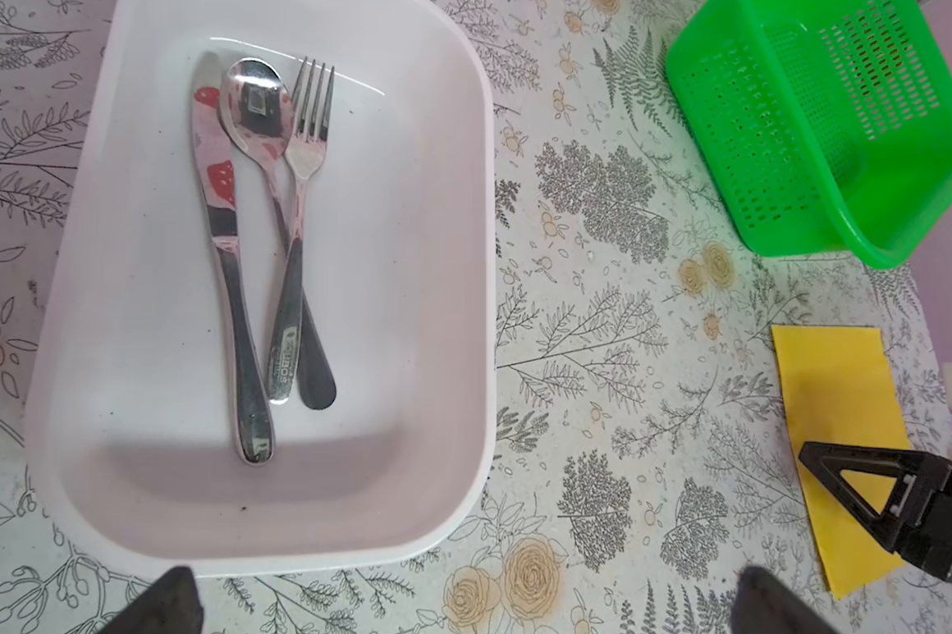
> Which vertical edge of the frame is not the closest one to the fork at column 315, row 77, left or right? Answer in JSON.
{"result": "right"}
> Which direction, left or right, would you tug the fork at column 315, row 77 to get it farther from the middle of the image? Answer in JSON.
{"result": "left"}
